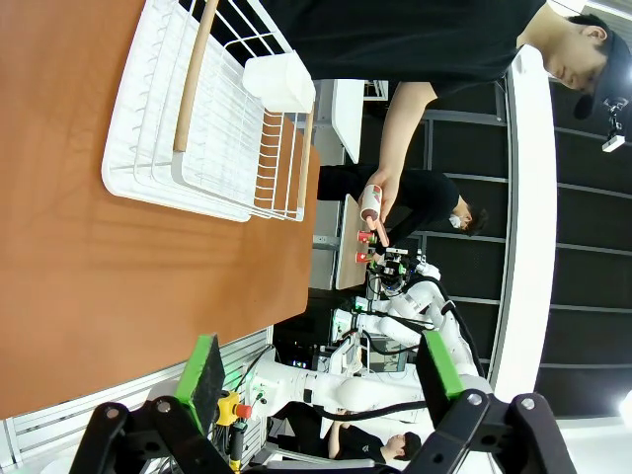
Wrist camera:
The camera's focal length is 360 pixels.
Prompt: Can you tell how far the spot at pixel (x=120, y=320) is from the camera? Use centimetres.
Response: 43.1 cm

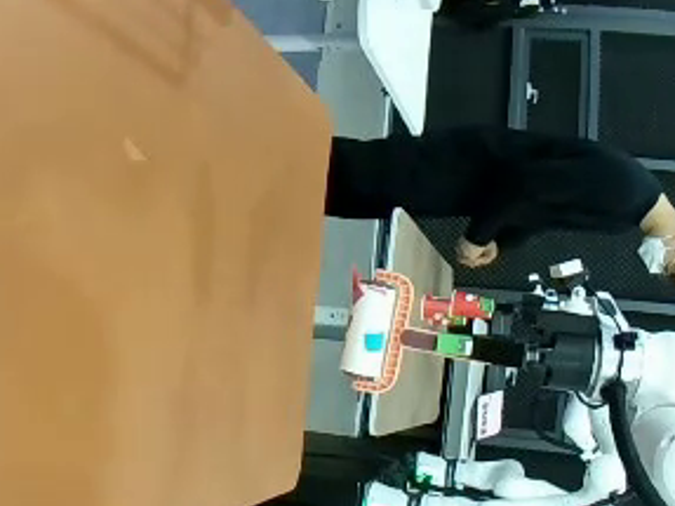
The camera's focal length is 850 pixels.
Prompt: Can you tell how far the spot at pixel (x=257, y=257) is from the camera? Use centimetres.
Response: 104.6 cm

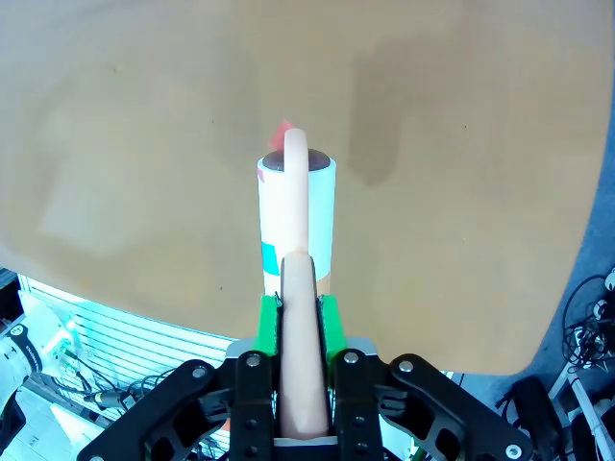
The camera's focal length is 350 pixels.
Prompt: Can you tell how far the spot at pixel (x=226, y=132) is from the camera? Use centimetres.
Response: 38.4 cm

